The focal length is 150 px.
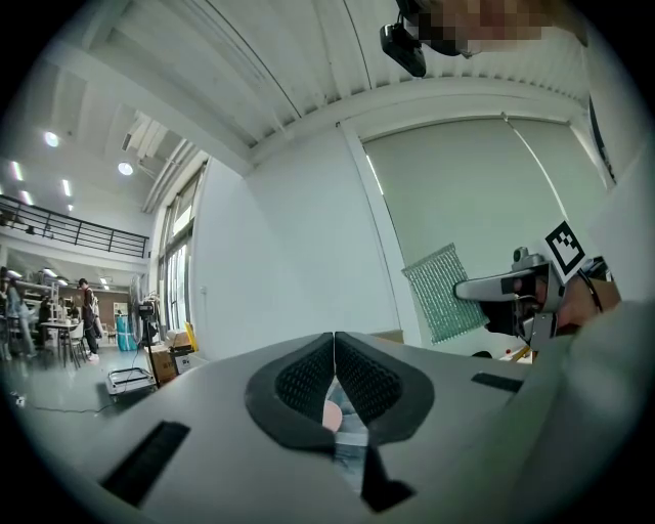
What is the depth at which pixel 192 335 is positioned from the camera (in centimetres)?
153.5

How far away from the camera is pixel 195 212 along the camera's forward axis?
2034 mm

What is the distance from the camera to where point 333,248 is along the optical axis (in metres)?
1.028

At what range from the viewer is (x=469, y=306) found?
164 millimetres

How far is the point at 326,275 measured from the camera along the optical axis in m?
1.014

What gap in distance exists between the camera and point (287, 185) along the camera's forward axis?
126.6 centimetres

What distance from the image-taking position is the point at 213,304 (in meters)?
1.474

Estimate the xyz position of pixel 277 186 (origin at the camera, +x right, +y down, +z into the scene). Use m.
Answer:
(-0.471, -0.667, 1.308)

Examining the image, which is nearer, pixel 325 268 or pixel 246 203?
pixel 325 268

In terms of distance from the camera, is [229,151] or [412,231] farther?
[229,151]

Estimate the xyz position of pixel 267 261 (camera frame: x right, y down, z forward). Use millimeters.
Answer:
(-507, 20, 1223)

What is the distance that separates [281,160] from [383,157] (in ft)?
3.156

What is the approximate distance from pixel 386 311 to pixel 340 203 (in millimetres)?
780

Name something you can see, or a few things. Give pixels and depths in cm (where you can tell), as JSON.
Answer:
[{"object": "plate", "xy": [333, 416]}, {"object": "scrubber", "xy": [444, 291], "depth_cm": 18.6}]

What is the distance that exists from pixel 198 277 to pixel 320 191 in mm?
1940

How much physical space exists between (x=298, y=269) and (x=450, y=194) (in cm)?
124.3

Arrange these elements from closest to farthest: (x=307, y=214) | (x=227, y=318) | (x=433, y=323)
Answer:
(x=433, y=323) < (x=307, y=214) < (x=227, y=318)

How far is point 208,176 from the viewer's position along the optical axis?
6.871 feet
